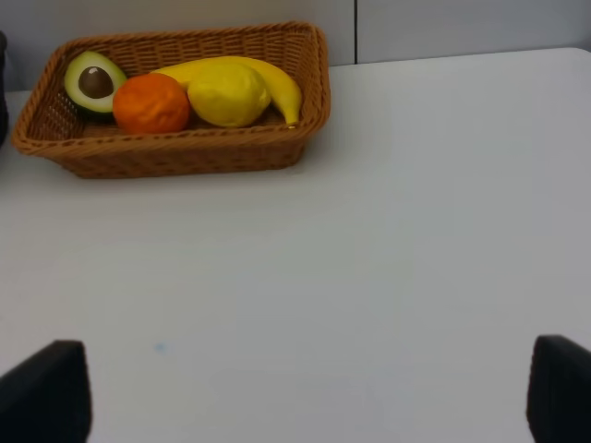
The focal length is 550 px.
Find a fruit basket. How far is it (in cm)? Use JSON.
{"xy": [56, 133], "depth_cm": 56.9}
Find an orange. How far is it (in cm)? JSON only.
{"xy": [150, 103], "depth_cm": 53.8}
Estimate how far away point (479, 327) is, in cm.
41.7
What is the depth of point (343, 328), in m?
0.43
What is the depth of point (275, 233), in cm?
49.9
